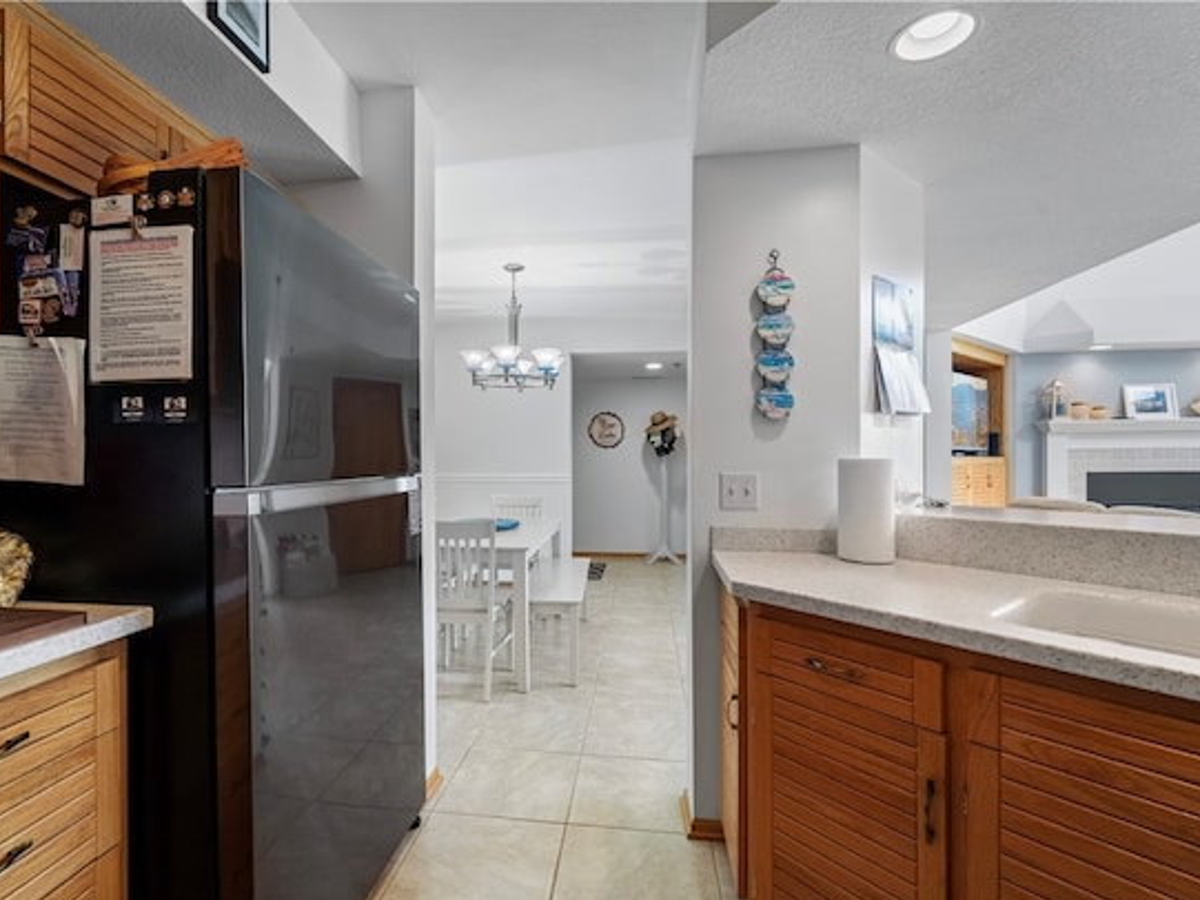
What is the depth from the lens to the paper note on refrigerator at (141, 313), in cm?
104.5
